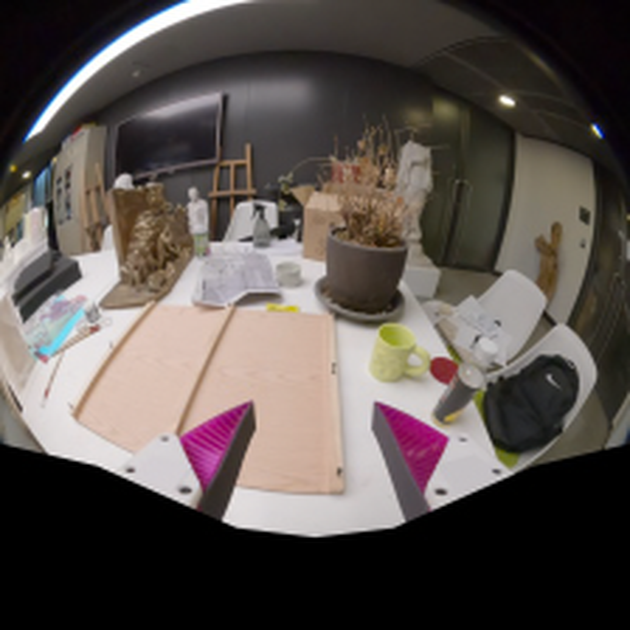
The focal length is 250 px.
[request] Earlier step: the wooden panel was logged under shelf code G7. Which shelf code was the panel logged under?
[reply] The panel was logged under shelf code G7.
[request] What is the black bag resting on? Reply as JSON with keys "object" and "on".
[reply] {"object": "black bag", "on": "white chair"}
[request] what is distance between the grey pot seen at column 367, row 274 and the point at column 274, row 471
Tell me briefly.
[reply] About 0.470 m, straight-line.
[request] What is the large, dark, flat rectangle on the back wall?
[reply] A wall-mounted screen
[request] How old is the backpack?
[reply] Can't tell from the photo.
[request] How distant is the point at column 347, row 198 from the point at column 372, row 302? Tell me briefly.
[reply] Straight line: 0.283 m.
